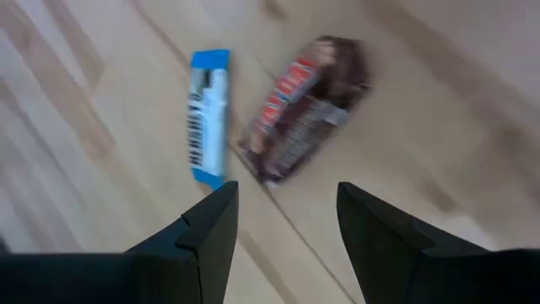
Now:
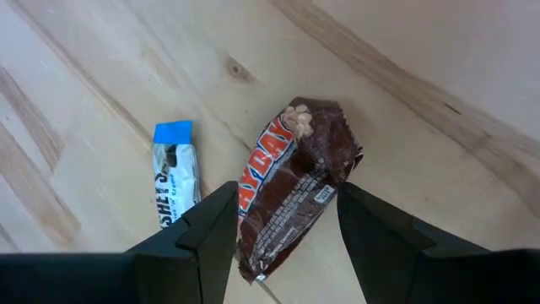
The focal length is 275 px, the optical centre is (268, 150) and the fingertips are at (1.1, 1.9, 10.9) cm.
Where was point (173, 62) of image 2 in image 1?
out of view
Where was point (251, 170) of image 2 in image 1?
[278, 93]
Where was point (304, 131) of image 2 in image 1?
[327, 63]
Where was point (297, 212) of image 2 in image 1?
[312, 129]
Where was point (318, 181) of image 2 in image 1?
[333, 105]
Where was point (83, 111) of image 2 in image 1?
[128, 36]
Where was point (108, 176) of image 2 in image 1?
[145, 95]
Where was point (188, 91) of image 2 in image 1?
[227, 24]
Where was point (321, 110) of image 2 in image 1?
[345, 46]
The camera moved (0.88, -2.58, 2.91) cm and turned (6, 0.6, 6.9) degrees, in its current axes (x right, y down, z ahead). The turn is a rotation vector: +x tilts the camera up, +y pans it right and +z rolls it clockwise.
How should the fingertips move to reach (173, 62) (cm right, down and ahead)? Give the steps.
Same point in image 1: out of view, so can't triangulate
Estimated depth ≈ 16.0 cm
Right of the camera = (x − centre x) × depth ÷ focal length = (173 − 268) × 16.0 ÷ 275 = -5.5 cm
Down from the camera = (y − centre y) × depth ÷ focal length = (62 − 150) × 16.0 ÷ 275 = -5.1 cm
From the fingertips = (right, down, depth) − fingertips = (-5.5, -5.1, 16.0) − (1.1, 1.9, 10.9) = (-6.6, -7.0, 5.1) cm
Between the fingers? no
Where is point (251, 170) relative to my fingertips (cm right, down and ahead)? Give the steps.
Same point in image 1: (278, 93)
Lens distortion: small
With the camera's turn undone = (278, 93) rotated by (-6, -0.6, -6.9) degrees = (270, 122)
Parallax in y = 122 − 170 = -48 px
Pixels from centre = 122 − 150 = -28 px
Depth = (focal length × move down − pixels from centre × move ahead) ÷ parallax = (275 × (-2.58) − (-28) × 2.91) ÷ (-48) = (-709.5 − (-81.48)) ÷ (-48) = -628.02 ÷ (-48) = 13.1 cm
Right of the camera = (x − centre x) × depth ÷ focal length = (251 − 268) × 13.1 ÷ 275 = -0.8 cm
Down from the camera = (y − centre y) × depth ÷ focal length = (170 − 150) × 13.1 ÷ 275 = 1.0 cm
From the fingertips = (right, down, depth) − fingertips = (-0.8, 1.0, 13.1) − (1.1, 1.9, 10.9) = (-1.9, -0.9, 2.2) cm
Between the fingers? no
